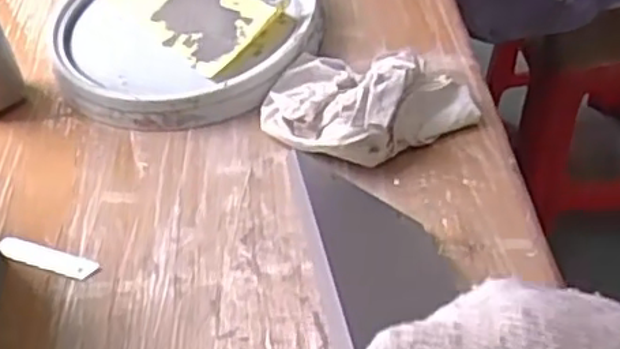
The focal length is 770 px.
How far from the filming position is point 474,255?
2.063 feet

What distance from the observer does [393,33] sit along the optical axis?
86.3 centimetres

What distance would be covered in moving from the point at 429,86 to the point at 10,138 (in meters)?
0.428

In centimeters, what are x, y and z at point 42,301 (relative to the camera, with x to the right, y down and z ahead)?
(-22.4, 10.6, 64.1)

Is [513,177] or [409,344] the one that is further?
[513,177]

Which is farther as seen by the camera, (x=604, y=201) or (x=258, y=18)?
(x=604, y=201)

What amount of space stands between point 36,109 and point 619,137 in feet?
4.790

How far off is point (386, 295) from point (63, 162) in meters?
0.345

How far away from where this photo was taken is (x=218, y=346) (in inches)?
23.41

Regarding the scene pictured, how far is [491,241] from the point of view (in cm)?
64.1

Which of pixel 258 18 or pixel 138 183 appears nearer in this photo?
pixel 138 183

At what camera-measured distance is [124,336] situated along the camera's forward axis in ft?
2.000

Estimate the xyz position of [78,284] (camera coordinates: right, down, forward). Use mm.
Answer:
(-195, 92, 644)

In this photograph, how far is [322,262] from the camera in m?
0.477

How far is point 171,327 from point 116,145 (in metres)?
0.227

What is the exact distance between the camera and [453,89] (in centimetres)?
72.9

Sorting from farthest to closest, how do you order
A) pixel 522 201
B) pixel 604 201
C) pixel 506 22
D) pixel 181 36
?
pixel 604 201 > pixel 506 22 > pixel 181 36 > pixel 522 201

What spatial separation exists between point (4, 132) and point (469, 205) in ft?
1.552

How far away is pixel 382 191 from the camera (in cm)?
66.3

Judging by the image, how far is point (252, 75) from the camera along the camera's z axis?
2.505 feet

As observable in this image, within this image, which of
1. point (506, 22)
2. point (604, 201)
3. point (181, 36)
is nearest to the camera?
point (181, 36)

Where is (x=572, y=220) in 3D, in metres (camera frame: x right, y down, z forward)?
(0.526, 0.089, 1.584)

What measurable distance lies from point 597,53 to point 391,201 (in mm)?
814
